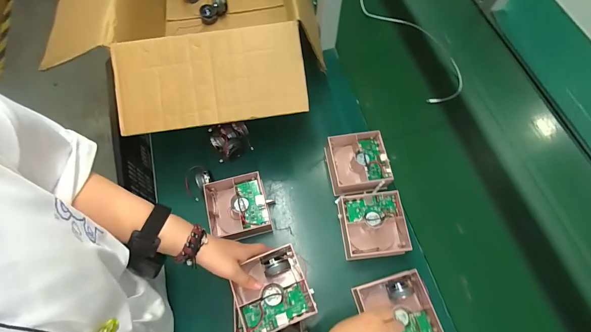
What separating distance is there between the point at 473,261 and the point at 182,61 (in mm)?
619

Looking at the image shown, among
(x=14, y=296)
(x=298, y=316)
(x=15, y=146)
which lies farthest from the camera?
(x=298, y=316)

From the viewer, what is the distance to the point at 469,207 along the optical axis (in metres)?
0.586

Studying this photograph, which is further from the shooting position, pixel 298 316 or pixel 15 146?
pixel 298 316

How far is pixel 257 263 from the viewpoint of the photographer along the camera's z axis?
47.3 centimetres

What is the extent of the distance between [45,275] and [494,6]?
927mm

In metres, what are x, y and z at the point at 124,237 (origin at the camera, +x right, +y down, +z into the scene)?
(-0.208, 0.087, 0.368)

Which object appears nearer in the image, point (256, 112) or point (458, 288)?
point (256, 112)

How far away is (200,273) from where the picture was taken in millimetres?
587

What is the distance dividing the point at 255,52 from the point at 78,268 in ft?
1.180

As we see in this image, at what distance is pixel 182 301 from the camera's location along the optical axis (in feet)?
1.876

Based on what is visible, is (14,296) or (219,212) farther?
(219,212)

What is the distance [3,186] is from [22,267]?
0.200 feet

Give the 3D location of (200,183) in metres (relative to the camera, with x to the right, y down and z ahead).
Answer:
(-0.174, 0.033, 0.559)

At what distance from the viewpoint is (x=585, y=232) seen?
739mm

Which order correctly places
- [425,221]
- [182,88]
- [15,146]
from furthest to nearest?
1. [425,221]
2. [182,88]
3. [15,146]

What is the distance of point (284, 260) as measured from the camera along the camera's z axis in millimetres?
440

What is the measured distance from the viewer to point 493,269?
1.835 feet

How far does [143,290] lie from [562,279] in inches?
26.73

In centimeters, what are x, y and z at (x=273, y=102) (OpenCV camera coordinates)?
(-3.5, -9.8, 46.9)

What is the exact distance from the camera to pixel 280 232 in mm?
550

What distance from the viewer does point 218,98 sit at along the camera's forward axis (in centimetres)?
46.5

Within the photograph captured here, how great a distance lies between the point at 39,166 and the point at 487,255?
686 mm
